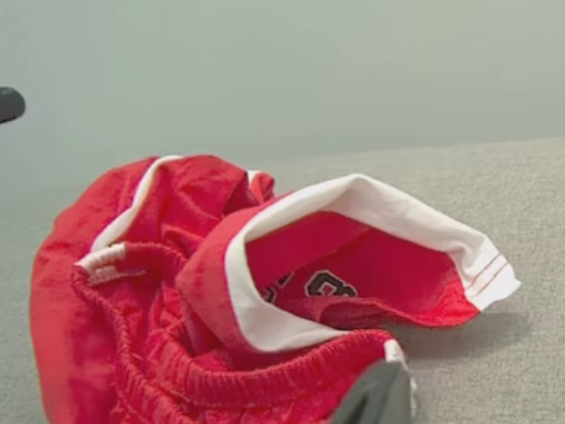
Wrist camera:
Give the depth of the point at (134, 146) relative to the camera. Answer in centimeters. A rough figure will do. Estimated at 107cm.
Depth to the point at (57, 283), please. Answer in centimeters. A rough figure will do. The point at (57, 283) sits about 37cm away.
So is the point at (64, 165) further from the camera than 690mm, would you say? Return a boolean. true
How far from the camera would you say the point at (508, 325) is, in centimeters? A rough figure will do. Roughly 32cm from the viewpoint.
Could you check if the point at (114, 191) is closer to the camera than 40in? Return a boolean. true
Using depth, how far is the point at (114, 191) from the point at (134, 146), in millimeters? roughly 686mm
